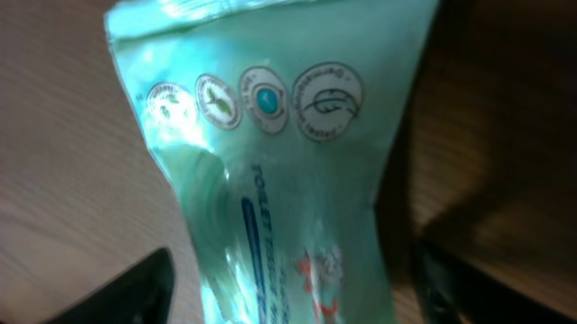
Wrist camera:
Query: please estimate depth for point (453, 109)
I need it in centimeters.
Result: About 7.6 centimeters from the camera.
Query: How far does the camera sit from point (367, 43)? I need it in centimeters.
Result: About 6.6 centimeters from the camera.
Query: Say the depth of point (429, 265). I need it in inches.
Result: Point (429, 265) sits about 3.0 inches away.
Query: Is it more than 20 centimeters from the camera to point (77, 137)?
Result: no
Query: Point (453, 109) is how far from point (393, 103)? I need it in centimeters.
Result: Somewhere around 1.6 centimeters.
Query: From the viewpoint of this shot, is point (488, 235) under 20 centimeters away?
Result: yes
